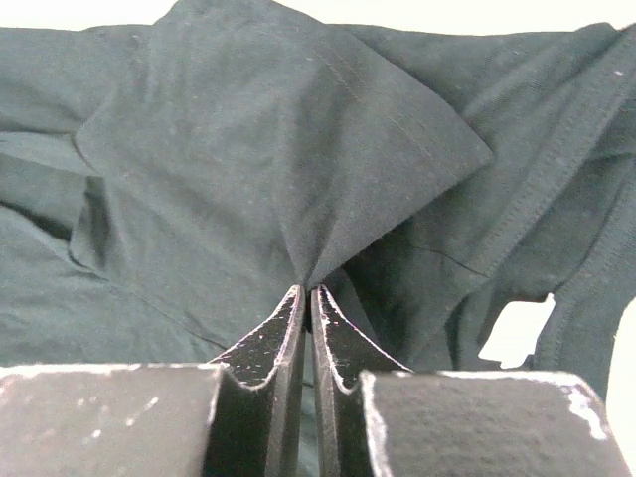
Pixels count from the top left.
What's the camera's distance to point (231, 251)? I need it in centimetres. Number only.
20.3
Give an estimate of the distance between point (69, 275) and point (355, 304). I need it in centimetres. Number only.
20.2
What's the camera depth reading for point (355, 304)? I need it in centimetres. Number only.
16.8
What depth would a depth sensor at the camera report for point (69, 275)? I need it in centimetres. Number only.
25.6
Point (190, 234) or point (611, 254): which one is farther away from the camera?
point (190, 234)
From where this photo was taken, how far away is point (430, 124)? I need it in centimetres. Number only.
15.0
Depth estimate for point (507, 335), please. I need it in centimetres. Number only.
16.2
